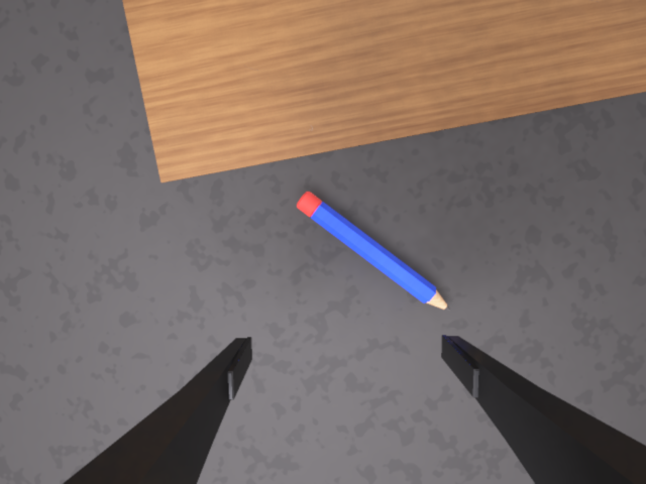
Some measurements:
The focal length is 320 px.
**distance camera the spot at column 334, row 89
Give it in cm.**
Maybe 17.6 cm.

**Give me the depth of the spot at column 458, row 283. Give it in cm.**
Around 18.4 cm.

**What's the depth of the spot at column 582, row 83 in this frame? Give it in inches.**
It's 6.9 in away.

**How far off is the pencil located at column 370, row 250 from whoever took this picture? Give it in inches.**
Its depth is about 6.8 in.

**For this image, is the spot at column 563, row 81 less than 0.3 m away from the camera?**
Yes.

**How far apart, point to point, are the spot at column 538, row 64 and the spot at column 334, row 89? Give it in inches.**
Roughly 4.3 in.

